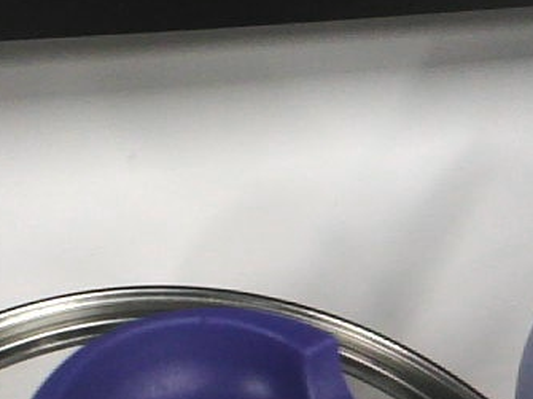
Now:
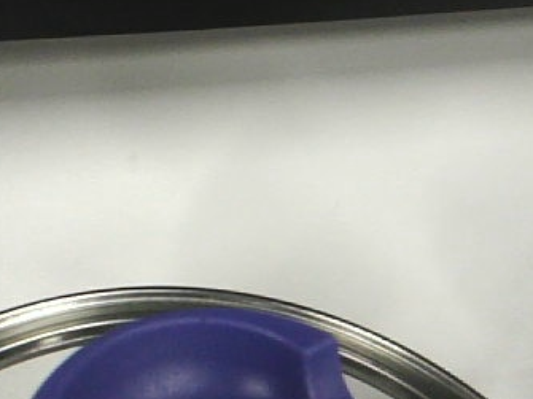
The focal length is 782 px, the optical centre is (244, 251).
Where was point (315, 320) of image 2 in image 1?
[317, 319]
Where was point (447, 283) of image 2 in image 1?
[448, 283]
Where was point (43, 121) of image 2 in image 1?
[42, 121]
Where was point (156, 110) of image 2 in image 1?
[155, 110]
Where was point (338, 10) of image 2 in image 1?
[336, 10]
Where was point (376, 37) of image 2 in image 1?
[375, 36]
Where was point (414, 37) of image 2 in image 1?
[414, 36]
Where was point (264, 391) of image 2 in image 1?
moved
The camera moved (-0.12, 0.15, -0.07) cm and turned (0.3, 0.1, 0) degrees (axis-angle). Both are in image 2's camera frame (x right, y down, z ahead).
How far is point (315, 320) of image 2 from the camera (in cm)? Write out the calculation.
Same point in image 1: (317, 319)
Lens distortion: small
With the camera's turn undone = (317, 319) rotated by (-0.3, -0.1, 0) degrees = (316, 323)
Shift in y = 323 - 320 = 3 px, too small to triangulate
Depth by eye ≈ 19.1 cm
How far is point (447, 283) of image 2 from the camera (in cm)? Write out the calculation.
Same point in image 1: (448, 283)
Lens distortion: small
With the camera's turn undone = (448, 283) rotated by (-0.3, -0.1, 0) degrees = (447, 287)
Shift in y = 287 - 283 = 4 px, too small to triangulate
Depth by eye ≈ 44.1 cm
